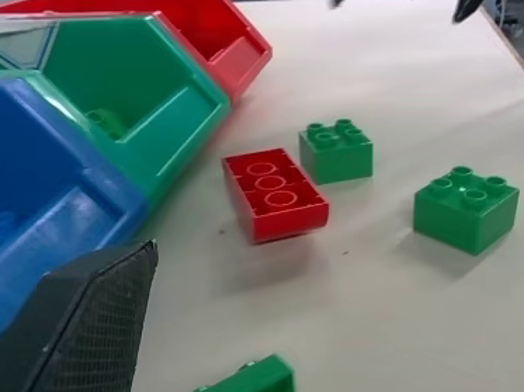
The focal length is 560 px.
(1) If the green square block near x=464, y=211 shifted slightly right in the frame, would the horizontal distance between the green square block near x=464, y=211 and the red block near x=276, y=201 shrink?
[A] yes [B] no
Solution: B
(2) If you covered the right half of this photo with your hand, would most of the green square block near x=464, y=211 still be visible?
[A] no [B] yes
Solution: A
